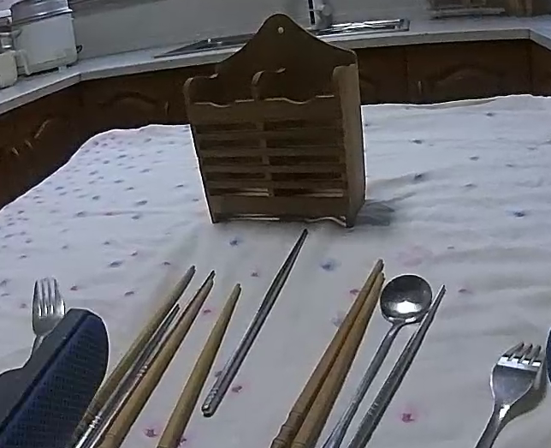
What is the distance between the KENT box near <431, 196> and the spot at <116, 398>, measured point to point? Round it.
can't see any KENT box
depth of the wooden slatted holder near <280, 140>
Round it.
46cm
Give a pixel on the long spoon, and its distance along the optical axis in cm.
<406, 301>, 33cm
